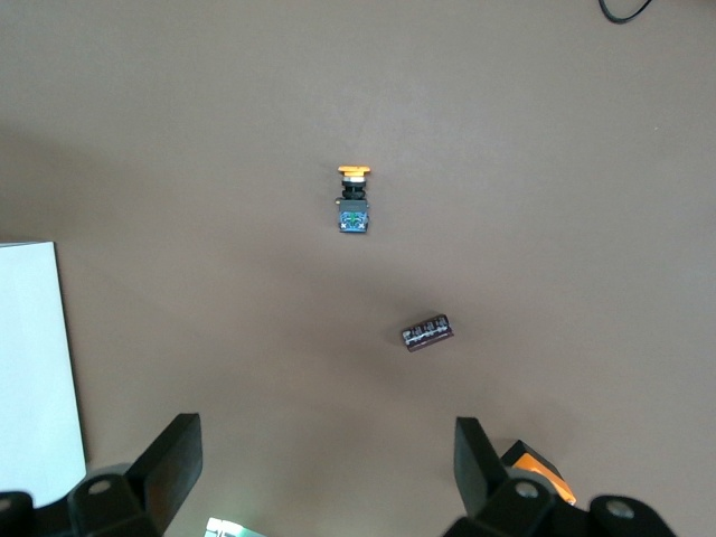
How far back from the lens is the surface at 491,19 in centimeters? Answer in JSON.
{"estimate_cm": 49.8}

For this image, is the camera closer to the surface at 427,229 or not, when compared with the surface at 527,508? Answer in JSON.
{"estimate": false}

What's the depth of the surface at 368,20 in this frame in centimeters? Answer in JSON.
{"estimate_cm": 50.8}

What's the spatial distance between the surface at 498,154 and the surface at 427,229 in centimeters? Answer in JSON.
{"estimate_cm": 12.4}

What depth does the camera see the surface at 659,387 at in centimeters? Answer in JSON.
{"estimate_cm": 56.3}

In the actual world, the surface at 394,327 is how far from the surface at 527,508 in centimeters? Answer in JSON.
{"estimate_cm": 47.6}

